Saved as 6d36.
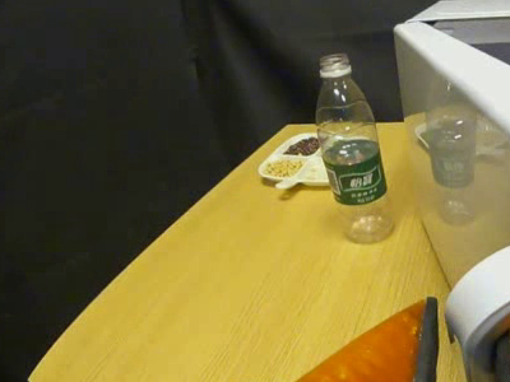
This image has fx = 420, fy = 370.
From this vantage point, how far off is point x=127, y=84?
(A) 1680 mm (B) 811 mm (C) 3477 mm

(B)

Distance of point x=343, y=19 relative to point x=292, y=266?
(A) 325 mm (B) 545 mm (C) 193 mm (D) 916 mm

(B)

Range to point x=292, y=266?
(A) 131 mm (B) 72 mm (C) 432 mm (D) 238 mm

(C)

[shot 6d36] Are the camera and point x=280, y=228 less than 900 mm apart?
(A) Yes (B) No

(A)

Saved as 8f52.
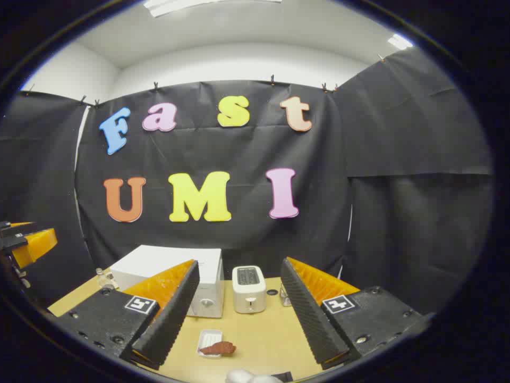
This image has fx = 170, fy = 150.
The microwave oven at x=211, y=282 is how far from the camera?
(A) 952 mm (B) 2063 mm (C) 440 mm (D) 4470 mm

(C)

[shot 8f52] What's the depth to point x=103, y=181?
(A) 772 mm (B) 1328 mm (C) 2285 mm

(A)

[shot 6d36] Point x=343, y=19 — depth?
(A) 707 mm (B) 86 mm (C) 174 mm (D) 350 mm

(A)

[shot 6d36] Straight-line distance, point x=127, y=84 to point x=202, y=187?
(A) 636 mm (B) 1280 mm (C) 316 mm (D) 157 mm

(C)

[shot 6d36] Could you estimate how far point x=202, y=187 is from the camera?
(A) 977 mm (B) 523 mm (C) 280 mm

(A)

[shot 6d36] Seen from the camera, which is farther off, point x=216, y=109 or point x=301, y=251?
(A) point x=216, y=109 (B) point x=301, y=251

(A)

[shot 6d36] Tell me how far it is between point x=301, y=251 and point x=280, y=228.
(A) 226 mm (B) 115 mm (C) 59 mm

(C)

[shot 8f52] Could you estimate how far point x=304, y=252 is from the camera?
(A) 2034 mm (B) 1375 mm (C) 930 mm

(C)

